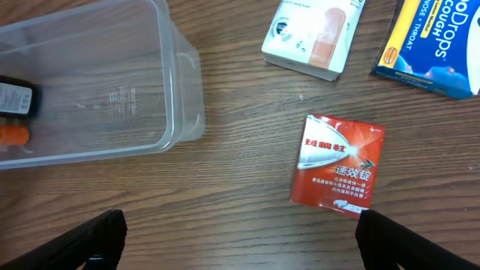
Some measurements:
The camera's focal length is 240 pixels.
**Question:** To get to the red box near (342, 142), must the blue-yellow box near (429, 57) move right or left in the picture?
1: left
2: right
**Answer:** 1

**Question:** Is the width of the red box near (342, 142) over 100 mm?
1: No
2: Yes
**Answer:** 1

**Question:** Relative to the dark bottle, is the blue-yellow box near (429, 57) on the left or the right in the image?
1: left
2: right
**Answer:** 2

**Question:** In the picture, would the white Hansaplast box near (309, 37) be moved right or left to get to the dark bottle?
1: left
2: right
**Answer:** 1

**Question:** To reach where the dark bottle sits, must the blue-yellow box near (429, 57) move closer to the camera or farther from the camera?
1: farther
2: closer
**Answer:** 1

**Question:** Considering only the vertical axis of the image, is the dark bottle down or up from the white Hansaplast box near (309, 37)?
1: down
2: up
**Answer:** 1

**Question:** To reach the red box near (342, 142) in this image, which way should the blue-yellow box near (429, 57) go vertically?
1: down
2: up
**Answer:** 1

